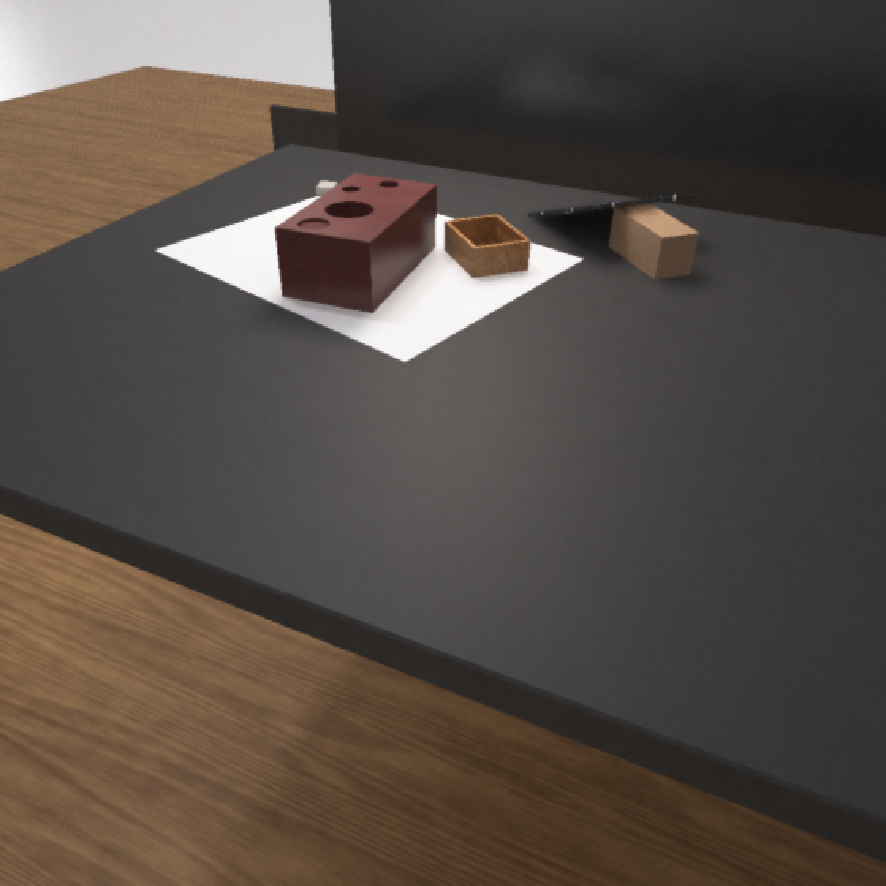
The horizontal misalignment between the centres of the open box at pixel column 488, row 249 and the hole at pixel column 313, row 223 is 18.6 centimetres.
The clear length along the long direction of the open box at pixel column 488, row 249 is 7.3 centimetres.
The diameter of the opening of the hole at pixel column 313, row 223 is 3.0 centimetres.
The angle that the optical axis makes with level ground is 36°.
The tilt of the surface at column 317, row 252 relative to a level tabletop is 90°.
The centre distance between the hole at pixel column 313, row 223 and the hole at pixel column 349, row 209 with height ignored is 4.9 centimetres.
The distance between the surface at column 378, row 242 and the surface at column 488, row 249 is 12.8 centimetres.
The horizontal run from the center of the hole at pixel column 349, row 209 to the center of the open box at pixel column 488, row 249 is 14.4 centimetres.
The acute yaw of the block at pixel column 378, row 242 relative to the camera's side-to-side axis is 71°.
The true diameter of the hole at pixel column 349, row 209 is 4.7 centimetres.
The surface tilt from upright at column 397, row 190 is 87°.
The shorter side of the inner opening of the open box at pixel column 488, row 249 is 5.5 centimetres.
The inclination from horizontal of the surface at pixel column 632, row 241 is 90°.
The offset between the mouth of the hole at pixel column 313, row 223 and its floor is 0.3 centimetres.
